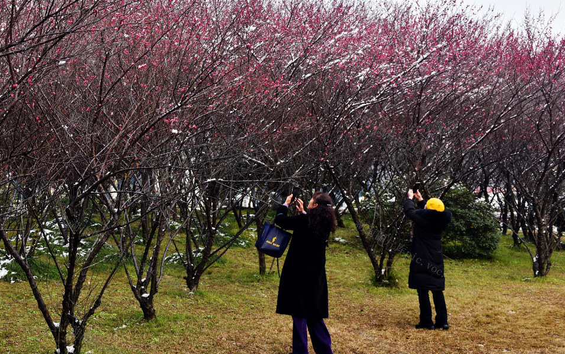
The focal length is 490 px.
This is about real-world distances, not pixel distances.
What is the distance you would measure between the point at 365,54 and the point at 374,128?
7.20 feet

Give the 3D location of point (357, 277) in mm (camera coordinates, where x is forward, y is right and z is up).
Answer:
(10241, 1571, -2092)

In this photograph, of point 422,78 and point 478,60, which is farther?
point 478,60

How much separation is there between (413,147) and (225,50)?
434cm

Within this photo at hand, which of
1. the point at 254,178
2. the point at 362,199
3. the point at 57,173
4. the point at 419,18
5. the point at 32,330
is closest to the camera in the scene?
the point at 57,173

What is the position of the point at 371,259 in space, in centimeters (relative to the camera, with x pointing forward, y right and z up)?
(902, 165, -153)

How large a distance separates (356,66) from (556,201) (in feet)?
17.8

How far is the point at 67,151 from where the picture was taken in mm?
4926

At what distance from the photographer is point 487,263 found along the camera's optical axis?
1288 centimetres

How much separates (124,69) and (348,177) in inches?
222

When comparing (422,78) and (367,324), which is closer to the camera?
(367,324)

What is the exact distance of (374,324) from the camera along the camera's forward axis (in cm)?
643

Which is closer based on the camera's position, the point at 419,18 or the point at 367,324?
the point at 367,324

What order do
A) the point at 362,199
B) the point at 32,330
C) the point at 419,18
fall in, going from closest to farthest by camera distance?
the point at 32,330 < the point at 419,18 < the point at 362,199

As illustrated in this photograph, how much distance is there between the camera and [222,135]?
24.2ft

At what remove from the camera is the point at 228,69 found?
7391mm

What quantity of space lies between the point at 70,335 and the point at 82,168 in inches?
72.8

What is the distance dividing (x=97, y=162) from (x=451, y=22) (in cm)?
980

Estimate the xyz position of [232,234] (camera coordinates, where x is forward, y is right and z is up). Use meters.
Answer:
(13.42, -1.37, -1.58)

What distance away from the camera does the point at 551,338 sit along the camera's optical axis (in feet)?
18.6

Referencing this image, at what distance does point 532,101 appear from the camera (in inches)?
504

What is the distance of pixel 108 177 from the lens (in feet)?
12.1

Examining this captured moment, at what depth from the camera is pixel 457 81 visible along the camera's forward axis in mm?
11382
